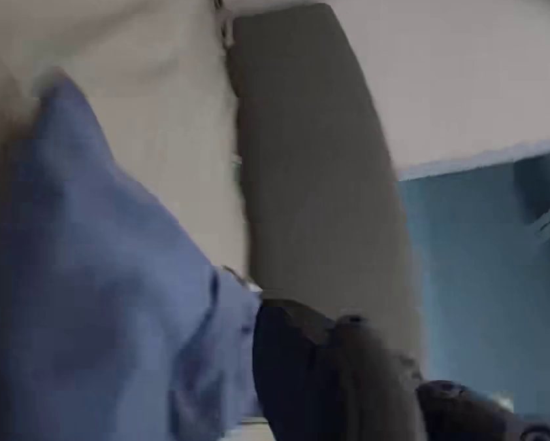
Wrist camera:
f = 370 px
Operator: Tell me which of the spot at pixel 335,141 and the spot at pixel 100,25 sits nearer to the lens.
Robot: The spot at pixel 100,25.
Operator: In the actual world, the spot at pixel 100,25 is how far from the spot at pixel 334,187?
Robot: Approx. 99.9 centimetres.
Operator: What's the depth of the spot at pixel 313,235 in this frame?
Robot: Approx. 107.8 centimetres.
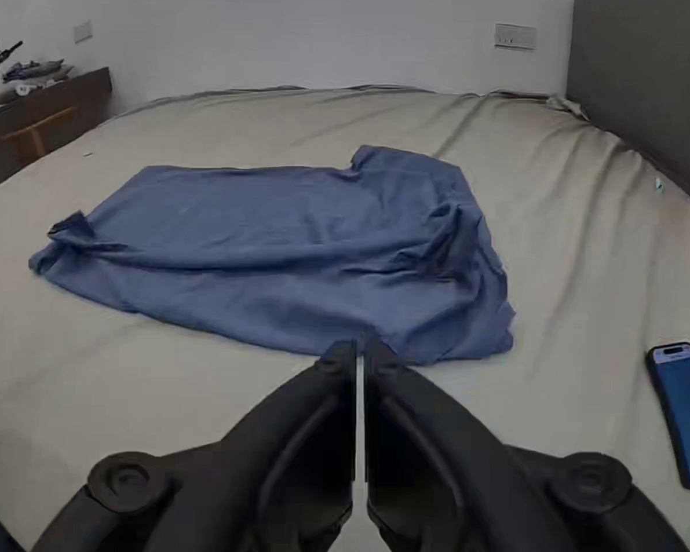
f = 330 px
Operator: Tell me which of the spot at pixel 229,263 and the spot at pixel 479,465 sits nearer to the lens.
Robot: The spot at pixel 479,465.
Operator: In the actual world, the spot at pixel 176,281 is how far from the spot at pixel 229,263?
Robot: Approx. 6.8 centimetres.
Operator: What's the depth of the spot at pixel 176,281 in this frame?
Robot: Approx. 35.3 centimetres.
